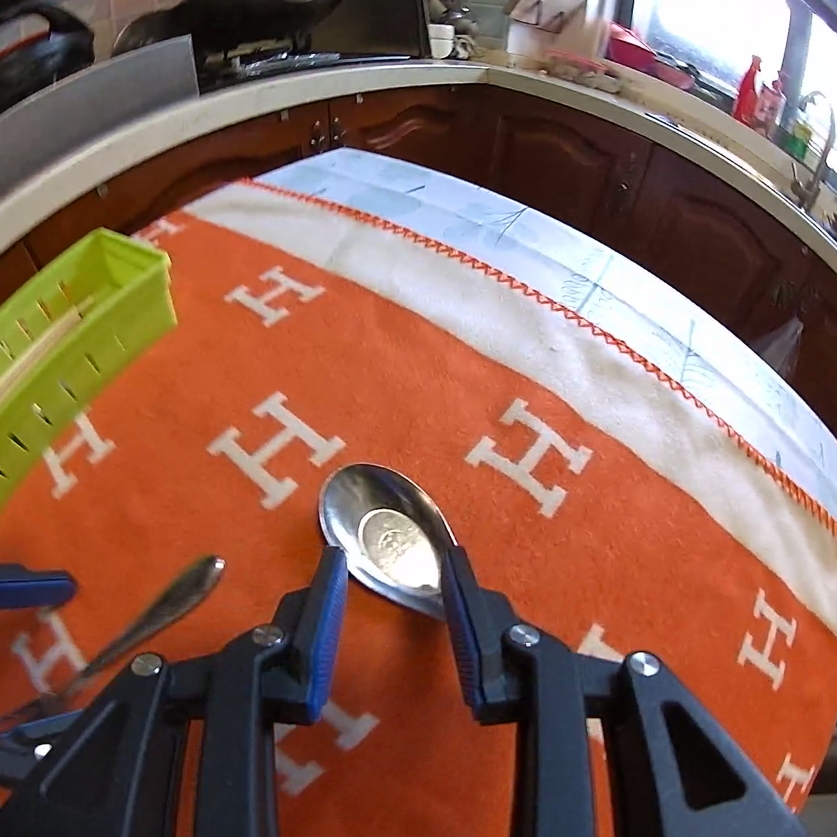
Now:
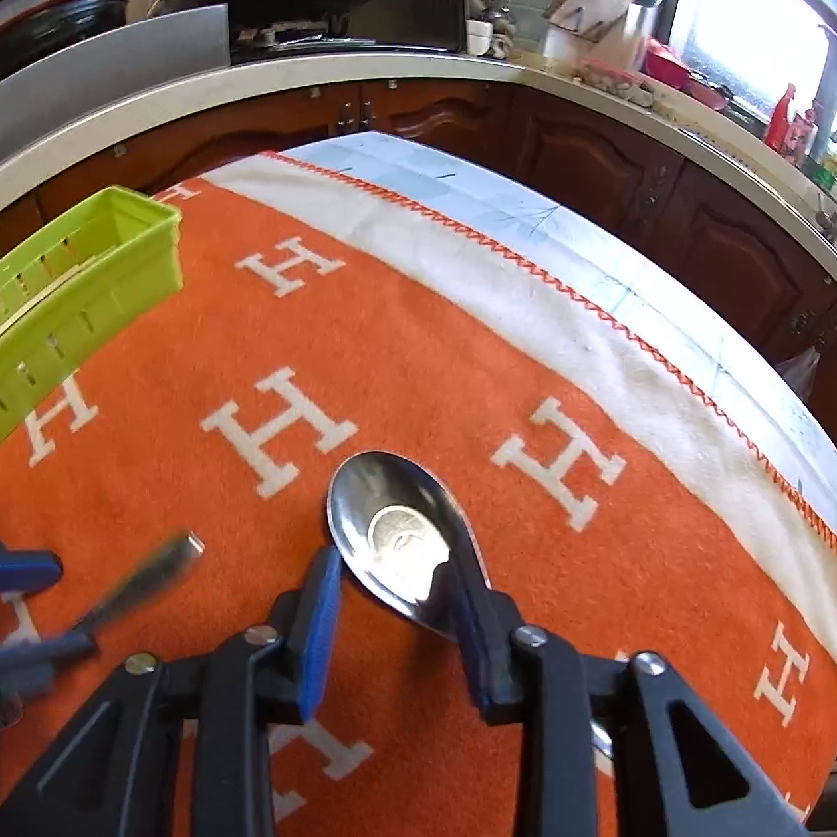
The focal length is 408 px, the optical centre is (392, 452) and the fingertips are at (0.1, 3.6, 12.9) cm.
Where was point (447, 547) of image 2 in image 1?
[429, 541]
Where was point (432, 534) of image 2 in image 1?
[414, 530]
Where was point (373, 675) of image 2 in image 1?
[374, 655]
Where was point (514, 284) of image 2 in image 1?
[483, 294]
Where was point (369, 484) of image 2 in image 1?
[354, 493]
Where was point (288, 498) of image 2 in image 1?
[289, 508]
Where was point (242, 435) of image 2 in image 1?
[244, 456]
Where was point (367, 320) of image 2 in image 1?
[348, 343]
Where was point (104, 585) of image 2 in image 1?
[135, 599]
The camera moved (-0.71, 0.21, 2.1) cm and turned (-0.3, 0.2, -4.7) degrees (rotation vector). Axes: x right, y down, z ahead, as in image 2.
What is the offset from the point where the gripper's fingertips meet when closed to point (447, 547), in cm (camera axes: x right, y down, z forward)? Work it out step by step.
In image 1: (429, 541)
Lens distortion: small
Corrected for the turn = (429, 541) rotated by (0.3, -0.2, 4.7) degrees = (420, 541)
Shift in x = 420 - 447 = -27 px
Pixels from centre = 420 - 392 = 28 px
Depth = (focal length * move right - pixels from centre * move ahead) / shift = (408 * (-0.71) - 28 * 2.1) / (-27) = (-289.68 - 58.8) / (-27) = -348.48 / (-27) = 12.9 cm
Right of the camera = (x - centre x) * depth / focal length = (447 - 392) * 12.9 / 408 = 1.7 cm
Down from the camera = (y - centre y) * depth / focal length = (547 - 452) * 12.9 / 408 = 3.0 cm
From the fingertips = (right, down, depth) - fingertips = (1.7, 3.0, 12.9) - (0.1, 3.6, 12.9) = (1.6, -0.6, 0.0) cm
Would closing now pinch that exact spot? yes
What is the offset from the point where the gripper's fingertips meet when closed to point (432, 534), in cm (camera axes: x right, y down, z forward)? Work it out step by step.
In image 1: (414, 530)
Lens distortion: small
Corrected for the turn = (414, 530) rotated by (0.3, -0.2, 4.7) degrees = (406, 529)
Shift in x = 406 - 432 = -26 px
Pixels from centre = 406 - 392 = 14 px
Depth = (focal length * move right - pixels from centre * move ahead) / shift = (408 * (-0.71) - 14 * 2.1) / (-26) = (-289.68 - 29.4) / (-26) = -319.08 / (-26) = 12.3 cm
Right of the camera = (x - centre x) * depth / focal length = (432 - 392) * 12.3 / 408 = 1.2 cm
Down from the camera = (y - centre y) * depth / focal length = (534 - 452) * 12.3 / 408 = 2.5 cm
From the fingertips = (right, down, depth) - fingertips = (1.2, 2.5, 12.3) - (0.1, 3.6, 12.9) = (1.1, -1.1, -0.6) cm
Would closing now pinch that exact spot? maybe
